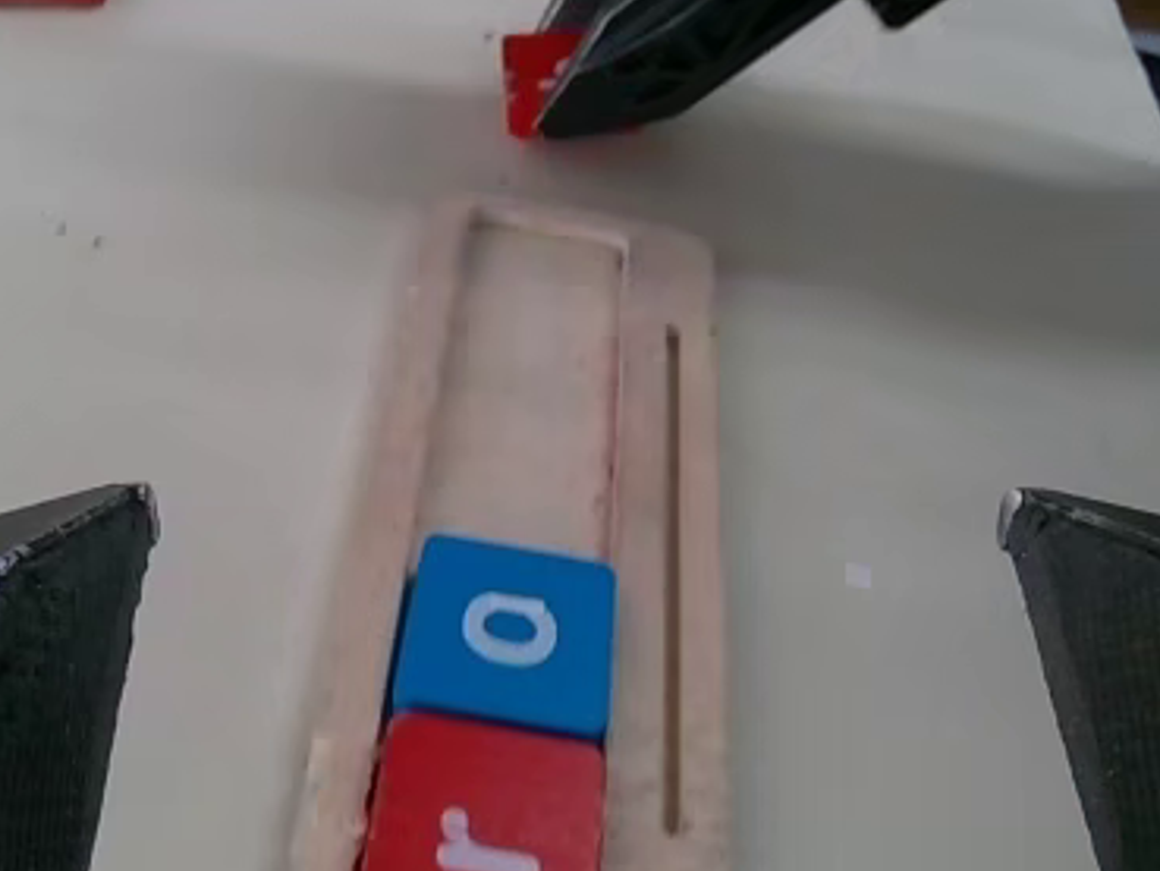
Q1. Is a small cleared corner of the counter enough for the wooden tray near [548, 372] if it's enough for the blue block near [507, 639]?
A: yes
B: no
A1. B

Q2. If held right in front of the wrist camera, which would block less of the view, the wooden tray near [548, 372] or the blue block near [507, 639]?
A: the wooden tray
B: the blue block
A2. B

